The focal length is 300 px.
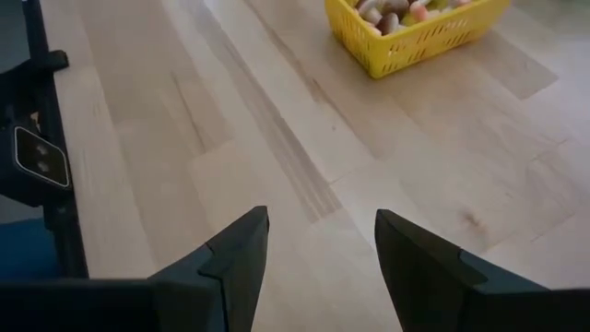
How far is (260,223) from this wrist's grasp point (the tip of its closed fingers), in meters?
0.029

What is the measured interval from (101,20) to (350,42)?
303mm

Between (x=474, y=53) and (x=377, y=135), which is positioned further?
(x=474, y=53)

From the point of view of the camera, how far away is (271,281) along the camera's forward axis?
0.661ft

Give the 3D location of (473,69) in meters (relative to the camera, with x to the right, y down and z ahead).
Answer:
(0.165, -0.093, 0.278)

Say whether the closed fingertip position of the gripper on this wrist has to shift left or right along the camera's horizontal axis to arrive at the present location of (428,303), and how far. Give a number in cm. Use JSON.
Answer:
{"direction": "right", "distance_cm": 2.1}

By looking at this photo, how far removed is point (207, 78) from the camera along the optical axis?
297mm

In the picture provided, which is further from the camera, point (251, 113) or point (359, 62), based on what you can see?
point (359, 62)

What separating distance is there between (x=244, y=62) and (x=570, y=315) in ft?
1.011

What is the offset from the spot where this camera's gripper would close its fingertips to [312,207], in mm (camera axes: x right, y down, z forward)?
(1, 11, 115)

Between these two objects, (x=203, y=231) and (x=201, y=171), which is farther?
(x=201, y=171)

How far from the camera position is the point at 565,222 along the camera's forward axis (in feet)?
0.674

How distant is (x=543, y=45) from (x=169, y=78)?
1.208ft

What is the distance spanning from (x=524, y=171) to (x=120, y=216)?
12.34 inches

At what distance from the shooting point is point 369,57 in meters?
0.258

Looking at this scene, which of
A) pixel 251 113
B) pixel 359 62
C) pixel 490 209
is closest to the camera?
pixel 490 209

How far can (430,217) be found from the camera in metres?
0.214

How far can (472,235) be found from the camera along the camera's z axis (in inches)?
8.12

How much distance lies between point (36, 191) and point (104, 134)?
75 mm

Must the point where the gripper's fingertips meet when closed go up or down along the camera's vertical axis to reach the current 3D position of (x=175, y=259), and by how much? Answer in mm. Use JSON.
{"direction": "down", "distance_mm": 46}

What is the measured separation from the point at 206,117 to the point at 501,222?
25.0 centimetres

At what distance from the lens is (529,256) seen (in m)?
0.196

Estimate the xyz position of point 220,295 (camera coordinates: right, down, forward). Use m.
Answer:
(-0.014, 0.024, 0.057)

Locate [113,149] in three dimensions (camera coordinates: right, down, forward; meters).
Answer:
(-0.162, -0.017, 0.264)

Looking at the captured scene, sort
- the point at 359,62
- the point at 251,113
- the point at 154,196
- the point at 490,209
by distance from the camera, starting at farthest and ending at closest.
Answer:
the point at 359,62
the point at 251,113
the point at 154,196
the point at 490,209

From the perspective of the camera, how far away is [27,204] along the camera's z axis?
22.3cm

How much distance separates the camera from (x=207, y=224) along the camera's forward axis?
8.82 inches
